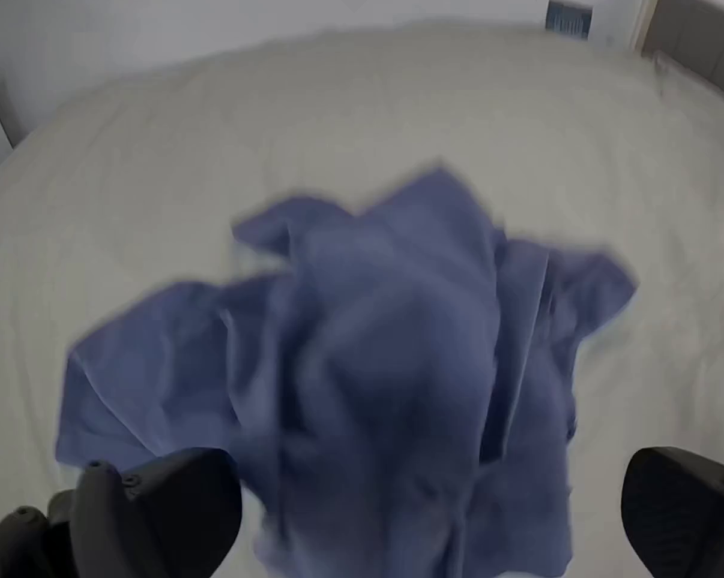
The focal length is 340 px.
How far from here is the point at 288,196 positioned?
29.3 cm

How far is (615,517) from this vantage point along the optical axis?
0.440 feet

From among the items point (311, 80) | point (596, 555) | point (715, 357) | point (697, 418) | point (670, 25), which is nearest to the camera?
point (596, 555)

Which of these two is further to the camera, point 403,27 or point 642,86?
point 403,27

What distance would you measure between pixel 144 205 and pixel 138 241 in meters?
0.054

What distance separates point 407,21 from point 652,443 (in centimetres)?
104.4

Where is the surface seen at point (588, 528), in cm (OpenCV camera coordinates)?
(12.3, 14.4, 13.5)

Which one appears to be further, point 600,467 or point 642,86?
point 642,86

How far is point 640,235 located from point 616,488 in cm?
24.1

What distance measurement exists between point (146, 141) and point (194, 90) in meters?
0.180

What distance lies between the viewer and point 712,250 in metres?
0.234

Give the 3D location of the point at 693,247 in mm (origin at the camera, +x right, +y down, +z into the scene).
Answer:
(345, -44, 238)

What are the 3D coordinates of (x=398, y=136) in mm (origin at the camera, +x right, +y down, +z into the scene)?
(35, -168, 348)

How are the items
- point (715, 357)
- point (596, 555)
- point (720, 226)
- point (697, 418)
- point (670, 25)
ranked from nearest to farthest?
point (596, 555), point (697, 418), point (715, 357), point (720, 226), point (670, 25)

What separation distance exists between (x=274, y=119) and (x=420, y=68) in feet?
0.874

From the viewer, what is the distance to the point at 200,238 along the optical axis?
277mm

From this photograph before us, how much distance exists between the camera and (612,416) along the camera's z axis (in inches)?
6.70

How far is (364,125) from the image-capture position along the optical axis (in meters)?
0.365

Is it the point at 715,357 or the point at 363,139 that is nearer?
the point at 715,357

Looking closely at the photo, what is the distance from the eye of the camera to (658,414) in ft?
0.537

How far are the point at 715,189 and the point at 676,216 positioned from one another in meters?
0.163

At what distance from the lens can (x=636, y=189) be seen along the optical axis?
0.289m

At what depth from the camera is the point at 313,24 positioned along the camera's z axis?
74.7cm
